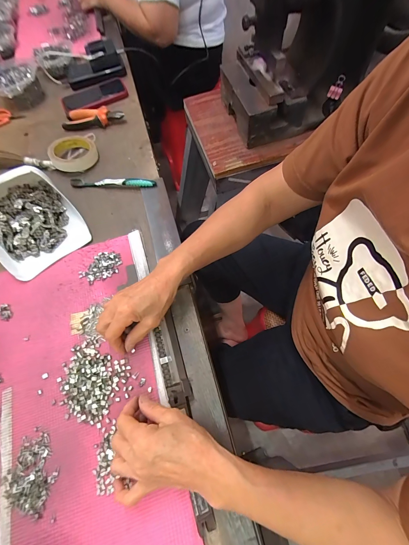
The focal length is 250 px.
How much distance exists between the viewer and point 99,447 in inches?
12.58

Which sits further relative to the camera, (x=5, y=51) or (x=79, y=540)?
(x=5, y=51)

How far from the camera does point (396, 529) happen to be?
0.23 m

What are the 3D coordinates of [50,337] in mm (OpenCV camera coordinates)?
(-242, 103, 393)

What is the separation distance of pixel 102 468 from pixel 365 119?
49.3cm

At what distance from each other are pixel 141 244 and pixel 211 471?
0.35 meters

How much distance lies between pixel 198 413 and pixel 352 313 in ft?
0.78

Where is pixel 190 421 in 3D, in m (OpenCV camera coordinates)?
(-0.016, 0.169, 0.280)

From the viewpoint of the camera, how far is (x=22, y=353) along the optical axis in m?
0.38

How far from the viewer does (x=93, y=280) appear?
42.8 centimetres

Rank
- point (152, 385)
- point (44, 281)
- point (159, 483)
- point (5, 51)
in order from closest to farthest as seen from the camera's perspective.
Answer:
point (159, 483), point (152, 385), point (44, 281), point (5, 51)

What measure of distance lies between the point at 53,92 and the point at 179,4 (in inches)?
19.21

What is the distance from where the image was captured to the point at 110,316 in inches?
13.36

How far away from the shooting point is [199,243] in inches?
14.80

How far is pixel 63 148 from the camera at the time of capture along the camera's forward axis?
58.3 cm

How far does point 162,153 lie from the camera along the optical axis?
163.7 centimetres

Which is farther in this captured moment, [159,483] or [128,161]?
[128,161]

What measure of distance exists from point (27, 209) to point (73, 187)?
114mm

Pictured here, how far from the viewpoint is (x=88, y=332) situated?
0.39 meters

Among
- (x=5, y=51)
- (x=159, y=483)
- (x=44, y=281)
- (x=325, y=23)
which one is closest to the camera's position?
(x=159, y=483)

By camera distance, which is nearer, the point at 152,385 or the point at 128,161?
the point at 152,385

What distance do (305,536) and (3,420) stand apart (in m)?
0.39

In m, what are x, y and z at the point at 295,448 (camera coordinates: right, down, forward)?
(0.321, 0.629, 0.884)
